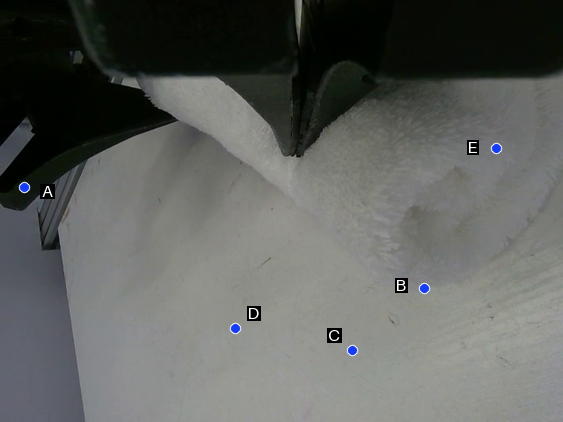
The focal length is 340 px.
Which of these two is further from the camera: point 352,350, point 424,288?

Point 352,350

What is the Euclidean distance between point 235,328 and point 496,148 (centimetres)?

17.9 cm

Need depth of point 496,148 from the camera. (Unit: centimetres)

11.3 cm

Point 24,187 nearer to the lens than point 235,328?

Yes

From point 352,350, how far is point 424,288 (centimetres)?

4.9 cm

